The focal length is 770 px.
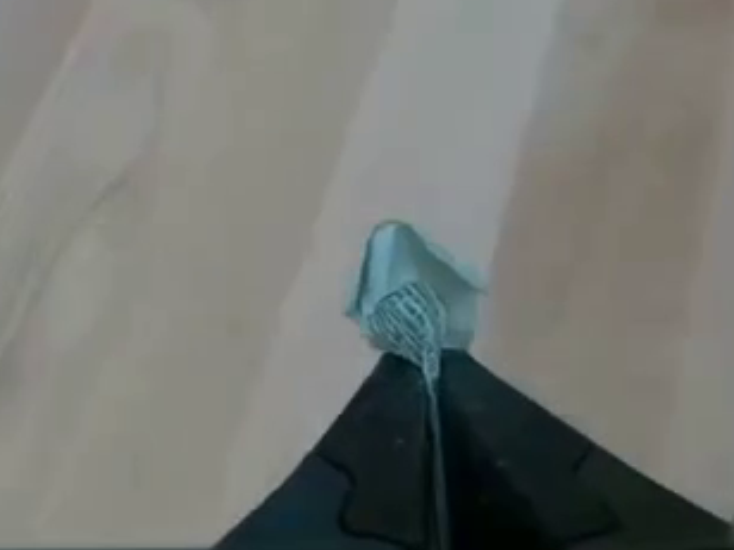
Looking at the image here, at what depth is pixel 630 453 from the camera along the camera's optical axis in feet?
0.564

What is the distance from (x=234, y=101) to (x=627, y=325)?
0.119 meters

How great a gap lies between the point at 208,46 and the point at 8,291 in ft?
0.290

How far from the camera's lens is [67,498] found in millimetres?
179

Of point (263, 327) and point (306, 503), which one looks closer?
point (306, 503)

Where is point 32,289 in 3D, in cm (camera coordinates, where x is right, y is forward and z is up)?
(-8.7, 19.9, -0.4)

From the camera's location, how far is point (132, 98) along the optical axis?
8.55 inches

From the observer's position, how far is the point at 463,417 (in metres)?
0.086

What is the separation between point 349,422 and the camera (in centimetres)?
8.3

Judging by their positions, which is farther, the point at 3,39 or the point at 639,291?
the point at 3,39

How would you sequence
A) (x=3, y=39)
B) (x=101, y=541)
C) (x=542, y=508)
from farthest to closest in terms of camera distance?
1. (x=3, y=39)
2. (x=101, y=541)
3. (x=542, y=508)

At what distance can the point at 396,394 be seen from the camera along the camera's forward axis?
9.1 cm

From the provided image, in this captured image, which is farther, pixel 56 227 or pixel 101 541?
pixel 56 227

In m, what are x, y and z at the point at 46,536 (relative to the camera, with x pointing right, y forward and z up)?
(-0.073, 0.176, -0.060)

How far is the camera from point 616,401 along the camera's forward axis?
0.578ft

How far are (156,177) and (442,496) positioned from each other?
0.141 m

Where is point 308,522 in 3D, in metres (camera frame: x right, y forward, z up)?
(-0.005, 0.062, -0.020)

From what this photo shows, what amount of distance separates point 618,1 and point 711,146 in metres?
0.051

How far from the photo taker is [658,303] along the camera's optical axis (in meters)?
0.183

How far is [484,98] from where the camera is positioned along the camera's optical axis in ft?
0.679

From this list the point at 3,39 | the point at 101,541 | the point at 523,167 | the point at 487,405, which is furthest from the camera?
the point at 3,39

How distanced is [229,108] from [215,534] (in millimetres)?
112

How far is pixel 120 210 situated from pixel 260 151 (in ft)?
0.134
